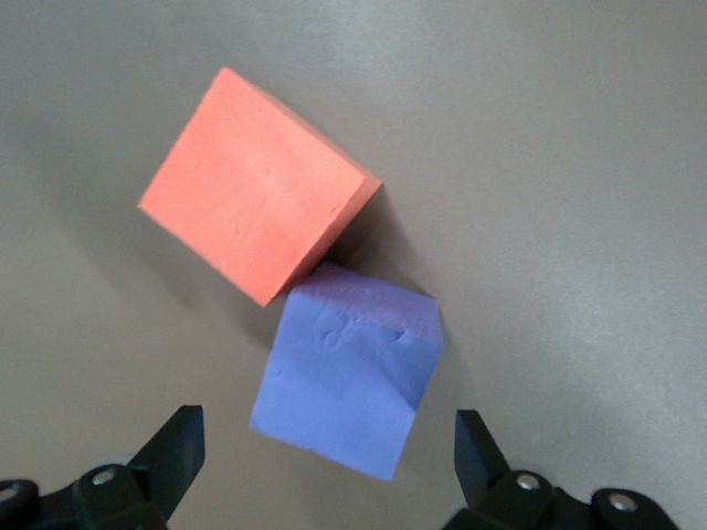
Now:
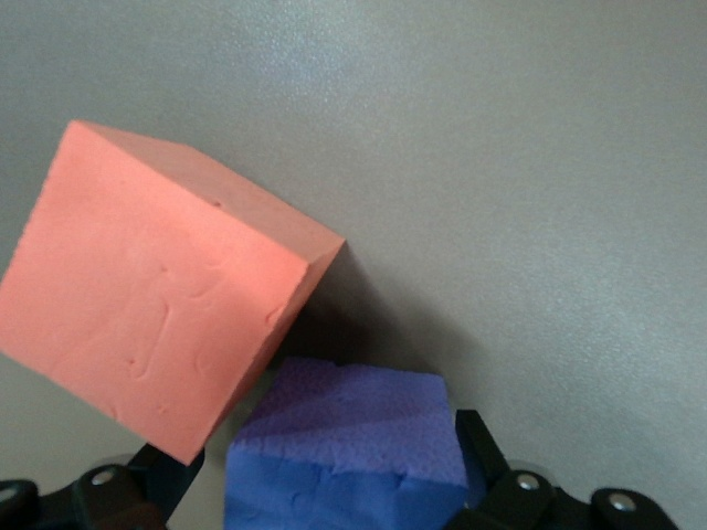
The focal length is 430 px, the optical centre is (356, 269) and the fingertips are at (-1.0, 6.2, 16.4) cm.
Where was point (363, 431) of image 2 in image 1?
[378, 308]
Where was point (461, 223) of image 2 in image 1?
[470, 179]
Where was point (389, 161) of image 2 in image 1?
[422, 126]
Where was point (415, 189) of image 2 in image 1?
[439, 150]
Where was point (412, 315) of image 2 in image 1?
[423, 249]
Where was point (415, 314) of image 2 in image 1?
[425, 248]
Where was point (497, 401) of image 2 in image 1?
[473, 339]
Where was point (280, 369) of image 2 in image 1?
[322, 270]
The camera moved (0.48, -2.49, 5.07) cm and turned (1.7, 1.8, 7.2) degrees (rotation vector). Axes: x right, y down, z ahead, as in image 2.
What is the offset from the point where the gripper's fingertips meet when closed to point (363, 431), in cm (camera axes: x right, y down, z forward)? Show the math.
Same point in image 1: (378, 308)
Lens distortion: small
With the camera's turn undone = (378, 308) rotated by (-1.7, -1.8, -7.2) degrees = (370, 319)
Disparity in y = 319 - 431 = -112 px
Pixels from centre = 319 - 269 = 50 px
Depth = (focal length * move down - pixels from centre * move ahead) / disparity = (430 * (-2.49) - 50 * 5.07) / (-112) = (-1070.7 - 253.5) / (-112) = -1324.2 / (-112) = 11.8 cm
Right of the camera = (x - centre x) * depth / focal length = (363 - 356) * 11.8 / 430 = 0.2 cm
Down from the camera = (y - centre y) * depth / focal length = (431 - 269) * 11.8 / 430 = 4.4 cm
From the fingertips = (right, down, depth) - fingertips = (0.2, 4.4, 11.8) - (-1.0, 6.2, 16.4) = (1.2, -1.8, -4.6) cm
If I closed now, would that point be between the fingertips? no
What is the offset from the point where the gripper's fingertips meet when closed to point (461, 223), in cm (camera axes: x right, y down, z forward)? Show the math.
Same point in image 1: (470, 179)
Lens distortion: small
With the camera's turn undone = (470, 179) rotated by (-1.7, -1.8, -7.2) degrees = (444, 180)
Disparity in y = 180 - 223 = -43 px
Pixels from centre = 180 - 269 = -89 px
Depth = (focal length * move down - pixels from centre * move ahead) / disparity = (430 * (-2.49) - (-89) * 5.07) / (-43) = (-1070.7 - (-451.23)) / (-43) = -619.47 / (-43) = 14.4 cm
Right of the camera = (x - centre x) * depth / focal length = (461 - 356) * 14.4 / 430 = 3.5 cm
Down from the camera = (y - centre y) * depth / focal length = (223 - 269) * 14.4 / 430 = -1.5 cm
From the fingertips = (right, down, depth) - fingertips = (3.5, -1.5, 14.4) - (-1.0, 6.2, 16.4) = (4.5, -7.7, -2.0) cm
If I closed now, would that point be between the fingertips? no
